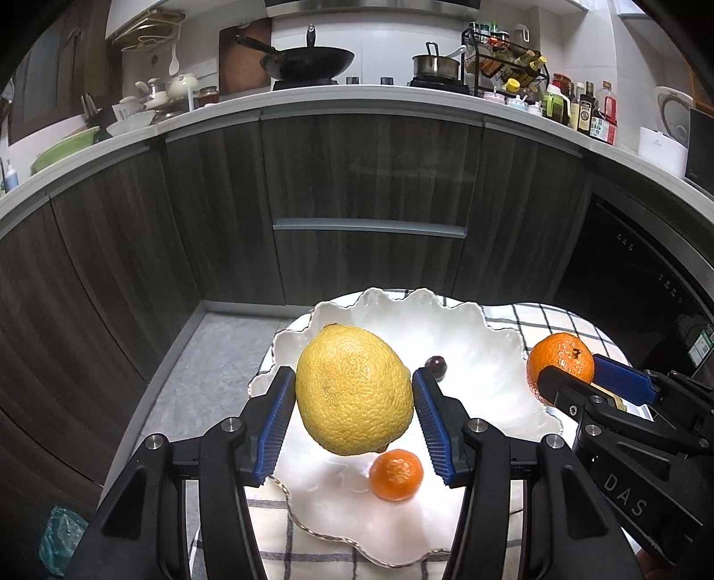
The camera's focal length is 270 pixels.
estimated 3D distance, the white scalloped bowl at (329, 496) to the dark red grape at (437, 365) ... 17.7cm
